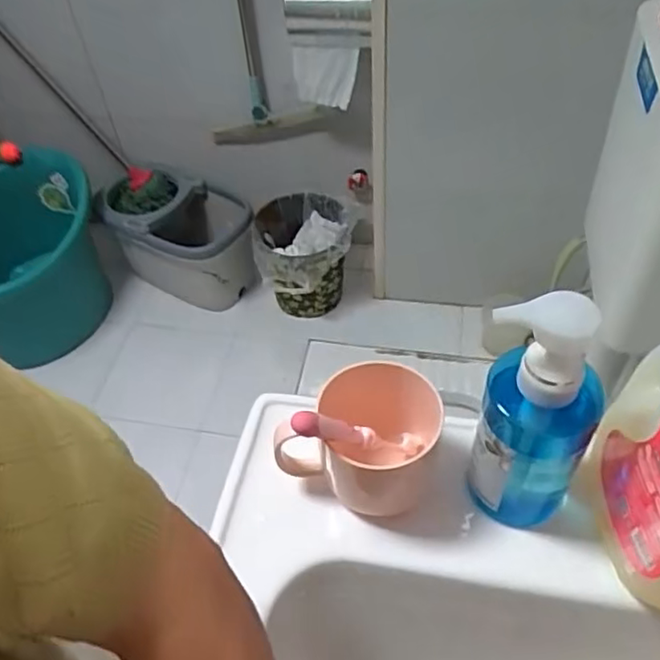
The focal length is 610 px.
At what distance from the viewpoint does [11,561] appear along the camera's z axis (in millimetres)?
209

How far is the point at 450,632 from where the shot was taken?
0.45 metres

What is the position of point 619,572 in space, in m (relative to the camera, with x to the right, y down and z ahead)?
(0.202, 0.169, 0.428)

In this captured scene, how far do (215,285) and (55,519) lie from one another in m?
1.61

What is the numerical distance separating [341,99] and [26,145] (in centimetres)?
98.6

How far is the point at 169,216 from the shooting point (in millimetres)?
1848

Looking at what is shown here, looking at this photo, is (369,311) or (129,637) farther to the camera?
(369,311)

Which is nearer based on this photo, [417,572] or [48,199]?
[417,572]

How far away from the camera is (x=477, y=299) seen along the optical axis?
1.75 m

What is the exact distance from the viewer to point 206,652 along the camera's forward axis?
0.26m

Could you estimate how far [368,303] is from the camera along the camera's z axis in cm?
185.8

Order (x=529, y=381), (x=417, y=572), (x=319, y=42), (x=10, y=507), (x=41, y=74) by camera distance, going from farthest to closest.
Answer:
1. (x=41, y=74)
2. (x=319, y=42)
3. (x=417, y=572)
4. (x=529, y=381)
5. (x=10, y=507)

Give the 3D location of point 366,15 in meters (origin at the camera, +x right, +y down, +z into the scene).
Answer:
(0.079, -0.682, 1.333)

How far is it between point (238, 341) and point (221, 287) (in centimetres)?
23.0

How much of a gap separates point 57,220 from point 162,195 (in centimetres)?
37.0

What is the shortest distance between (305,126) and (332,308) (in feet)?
1.74

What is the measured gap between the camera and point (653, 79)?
0.74m

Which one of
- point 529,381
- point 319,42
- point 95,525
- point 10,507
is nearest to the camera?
point 10,507

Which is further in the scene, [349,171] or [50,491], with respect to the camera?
[349,171]

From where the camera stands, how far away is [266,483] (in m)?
0.50

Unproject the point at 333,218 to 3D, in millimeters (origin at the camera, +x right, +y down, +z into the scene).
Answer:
(10, -316, 1743)

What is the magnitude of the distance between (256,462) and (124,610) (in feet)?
0.88

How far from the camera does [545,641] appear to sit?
1.415ft
